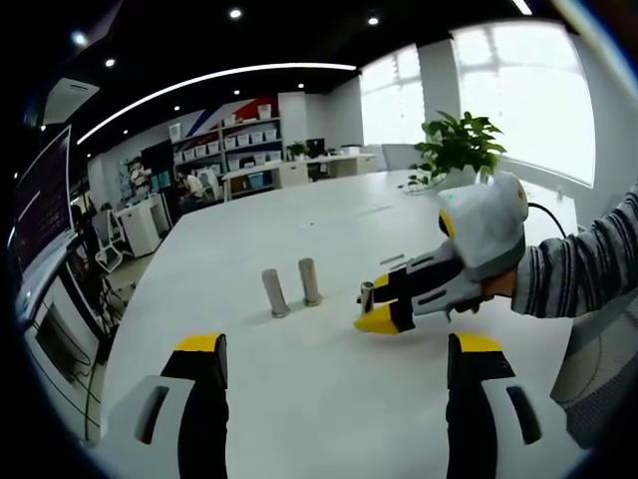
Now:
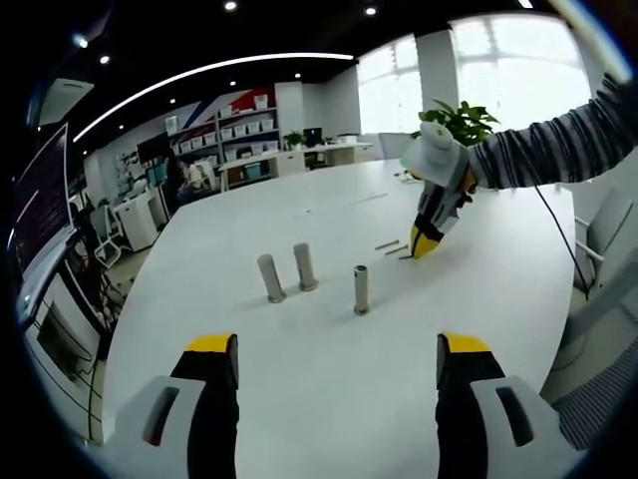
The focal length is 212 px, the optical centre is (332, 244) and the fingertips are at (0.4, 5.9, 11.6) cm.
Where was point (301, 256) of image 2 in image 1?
[306, 272]
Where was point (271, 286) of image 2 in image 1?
[275, 301]
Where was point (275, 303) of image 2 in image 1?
[279, 318]
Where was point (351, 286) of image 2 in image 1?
[357, 302]
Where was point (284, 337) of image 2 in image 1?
[288, 351]
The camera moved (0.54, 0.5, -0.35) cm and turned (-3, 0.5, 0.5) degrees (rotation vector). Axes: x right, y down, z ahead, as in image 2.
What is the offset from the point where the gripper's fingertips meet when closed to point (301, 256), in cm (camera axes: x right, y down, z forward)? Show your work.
Same point in image 1: (306, 272)
Lens distortion: small
With the camera's turn undone = (306, 272) rotated by (3, -0.5, -0.5) degrees = (304, 261)
Shift in y = 261 - 256 = 5 px, too small to triangulate
Depth by eye ~ 26.2 cm
Right of the camera = (x - centre x) * depth / focal length = (301 - 332) * 26.2 / 212 = -3.8 cm
Down from the camera = (y - centre y) * depth / focal length = (256 - 244) * 26.2 / 212 = 1.5 cm
From the fingertips = (right, down, depth) - fingertips = (-3.8, 1.5, 26.2) - (0.4, 5.9, 11.6) = (-4.2, -4.4, 14.6) cm
Between the fingers? no
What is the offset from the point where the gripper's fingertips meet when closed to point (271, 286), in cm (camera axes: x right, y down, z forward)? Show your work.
Same point in image 1: (275, 301)
Lens distortion: small
With the camera's turn undone = (275, 301) rotated by (3, -0.5, -0.5) degrees = (274, 290)
Shift in y = 290 - 286 = 4 px, too small to triangulate
Depth by eye ~ 25.9 cm
Right of the camera ~ -7.7 cm
Down from the camera ~ 5.4 cm
From the fingertips = (right, down, depth) - fingertips = (-7.7, 5.4, 25.9) - (0.4, 5.9, 11.6) = (-8.1, -0.5, 14.3) cm
Between the fingers? no
